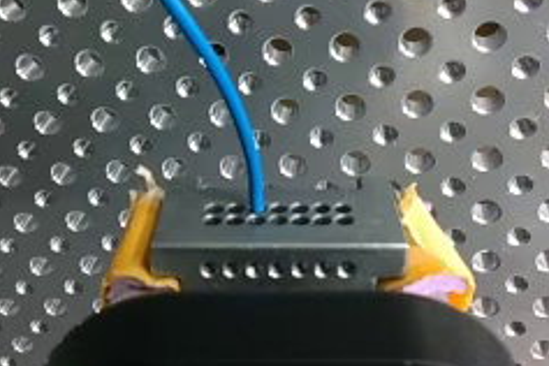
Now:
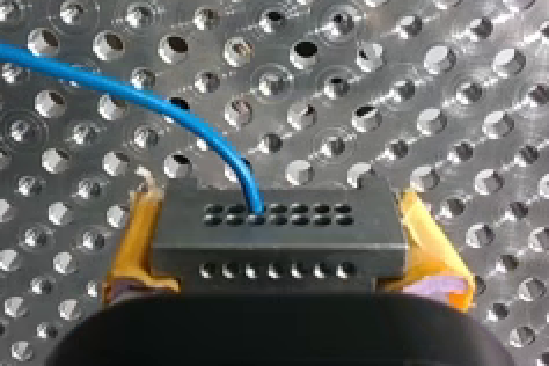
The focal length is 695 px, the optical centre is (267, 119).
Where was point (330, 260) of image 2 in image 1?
moved
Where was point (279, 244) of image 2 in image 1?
moved
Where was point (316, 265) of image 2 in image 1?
moved
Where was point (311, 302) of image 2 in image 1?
on the gripper
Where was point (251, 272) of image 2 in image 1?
moved
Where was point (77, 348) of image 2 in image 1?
on the gripper
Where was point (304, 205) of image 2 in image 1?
on the gripper
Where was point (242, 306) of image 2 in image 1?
on the gripper
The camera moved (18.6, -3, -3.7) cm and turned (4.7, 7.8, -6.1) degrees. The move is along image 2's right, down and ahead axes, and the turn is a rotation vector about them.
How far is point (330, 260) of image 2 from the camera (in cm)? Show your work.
Match in image 1: it moved, so can't triangulate
Depth: about 11.1 cm
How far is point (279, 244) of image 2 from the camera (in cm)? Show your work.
Match in image 1: it moved, so can't triangulate
Depth: about 11.0 cm
